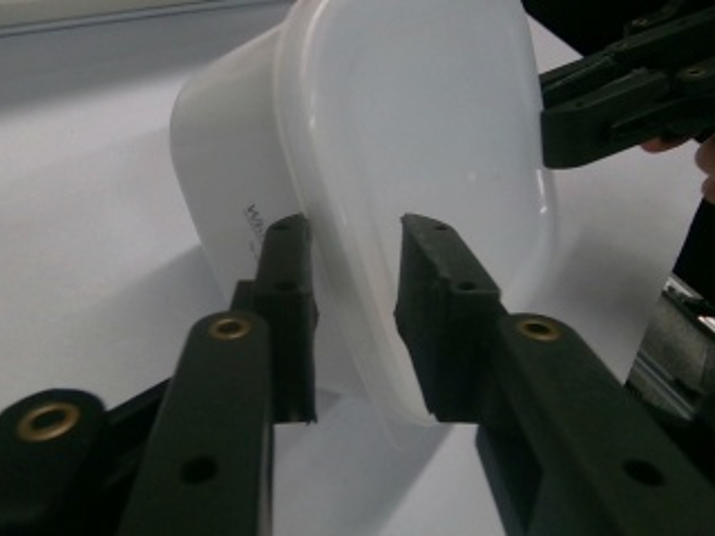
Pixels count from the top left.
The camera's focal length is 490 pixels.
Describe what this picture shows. A black gripper is at the edge of a tilted white plastic container with a lid on a white surface, while another black gripper reaches in from the upper right.
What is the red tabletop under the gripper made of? The surface is white, not red.
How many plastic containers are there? There is one plastic container.
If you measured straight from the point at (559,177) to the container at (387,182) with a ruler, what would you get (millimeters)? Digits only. 267
